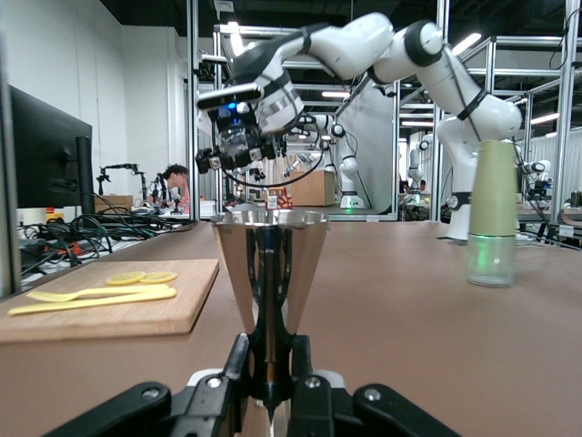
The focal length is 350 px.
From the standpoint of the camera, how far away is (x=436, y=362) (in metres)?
0.315

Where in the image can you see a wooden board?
[123, 320]

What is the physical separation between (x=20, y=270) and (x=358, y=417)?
1.858 feet

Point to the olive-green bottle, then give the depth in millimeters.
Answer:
(495, 212), 554 millimeters

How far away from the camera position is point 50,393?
0.265 m

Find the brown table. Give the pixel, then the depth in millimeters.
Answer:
[391,300], 493 millimeters

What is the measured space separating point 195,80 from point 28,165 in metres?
0.854

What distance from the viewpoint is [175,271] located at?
1.933ft

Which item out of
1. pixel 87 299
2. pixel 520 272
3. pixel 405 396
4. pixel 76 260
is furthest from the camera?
pixel 76 260

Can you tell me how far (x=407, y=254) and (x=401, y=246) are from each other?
137 millimetres

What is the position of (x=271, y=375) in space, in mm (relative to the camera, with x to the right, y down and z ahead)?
(-8, 58, 132)

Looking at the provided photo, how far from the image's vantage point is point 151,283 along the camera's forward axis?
51.3 cm

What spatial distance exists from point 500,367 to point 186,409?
11.87 inches

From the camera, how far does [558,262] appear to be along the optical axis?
0.753 meters

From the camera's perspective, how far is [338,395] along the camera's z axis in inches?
4.68

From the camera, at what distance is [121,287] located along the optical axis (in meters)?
0.455

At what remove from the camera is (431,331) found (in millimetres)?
385

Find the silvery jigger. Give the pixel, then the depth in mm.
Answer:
(269,273), 120 mm

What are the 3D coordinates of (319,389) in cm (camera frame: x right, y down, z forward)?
(0.8, 5.4, 11.4)

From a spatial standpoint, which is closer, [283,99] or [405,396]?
[405,396]

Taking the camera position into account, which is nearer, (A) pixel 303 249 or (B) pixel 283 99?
(A) pixel 303 249
